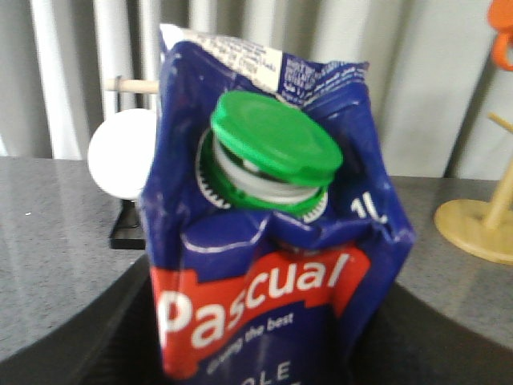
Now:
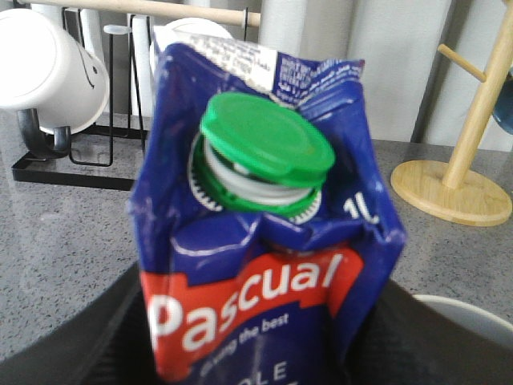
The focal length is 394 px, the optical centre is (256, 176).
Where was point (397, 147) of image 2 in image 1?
[433, 184]
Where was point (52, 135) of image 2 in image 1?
hidden
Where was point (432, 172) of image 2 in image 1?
[472, 213]
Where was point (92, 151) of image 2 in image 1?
hidden
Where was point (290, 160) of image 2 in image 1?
moved
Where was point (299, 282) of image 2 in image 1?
moved
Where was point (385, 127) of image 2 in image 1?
[421, 165]
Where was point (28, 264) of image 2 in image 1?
hidden
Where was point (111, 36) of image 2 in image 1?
hidden
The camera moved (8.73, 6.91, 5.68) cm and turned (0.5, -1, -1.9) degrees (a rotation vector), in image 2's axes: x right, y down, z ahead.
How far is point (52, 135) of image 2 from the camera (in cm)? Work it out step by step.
Match in image 1: hidden, so can't triangulate
Depth by eye ≈ 35.6 cm
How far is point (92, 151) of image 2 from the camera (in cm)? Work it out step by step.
Match in image 1: hidden, so can't triangulate
Depth by eye ≈ 47.5 cm
